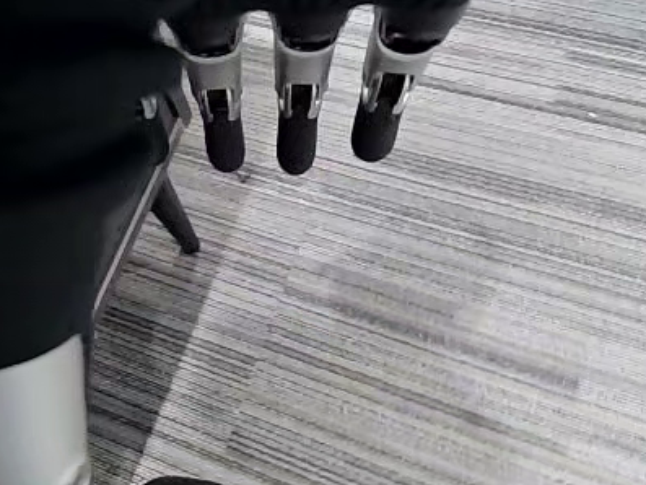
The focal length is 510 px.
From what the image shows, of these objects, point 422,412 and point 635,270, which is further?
point 635,270

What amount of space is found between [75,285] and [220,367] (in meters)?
0.521

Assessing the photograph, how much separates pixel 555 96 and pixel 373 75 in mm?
629

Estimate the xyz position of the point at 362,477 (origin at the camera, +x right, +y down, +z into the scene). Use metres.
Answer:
(0.040, 0.245, 0.530)

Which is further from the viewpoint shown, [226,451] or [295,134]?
[226,451]

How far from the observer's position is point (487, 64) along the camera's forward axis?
716 mm

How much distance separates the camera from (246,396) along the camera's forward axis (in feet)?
1.822

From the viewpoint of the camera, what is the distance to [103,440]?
53.4cm

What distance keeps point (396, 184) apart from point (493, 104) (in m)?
0.163

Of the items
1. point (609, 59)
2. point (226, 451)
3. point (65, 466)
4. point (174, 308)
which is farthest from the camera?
point (609, 59)

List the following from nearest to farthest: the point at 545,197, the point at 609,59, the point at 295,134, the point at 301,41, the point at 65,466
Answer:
1. the point at 65,466
2. the point at 301,41
3. the point at 295,134
4. the point at 545,197
5. the point at 609,59

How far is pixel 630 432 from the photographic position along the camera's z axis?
55.8 cm

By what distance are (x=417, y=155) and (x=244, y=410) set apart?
0.373 metres

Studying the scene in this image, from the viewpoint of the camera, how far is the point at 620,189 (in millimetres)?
657

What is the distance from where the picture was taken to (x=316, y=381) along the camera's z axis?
0.564 m

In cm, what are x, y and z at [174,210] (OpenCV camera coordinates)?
(-15.4, -3.3, 52.1)

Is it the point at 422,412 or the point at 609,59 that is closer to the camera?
the point at 422,412

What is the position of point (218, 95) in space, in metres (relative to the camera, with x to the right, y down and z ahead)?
(-0.032, -0.045, 0.160)

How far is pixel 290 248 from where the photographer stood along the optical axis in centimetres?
62.0

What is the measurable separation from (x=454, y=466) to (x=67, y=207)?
1.828 feet

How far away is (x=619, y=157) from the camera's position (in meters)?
0.672

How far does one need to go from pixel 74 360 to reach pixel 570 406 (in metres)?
0.590

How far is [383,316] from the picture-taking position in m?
0.593
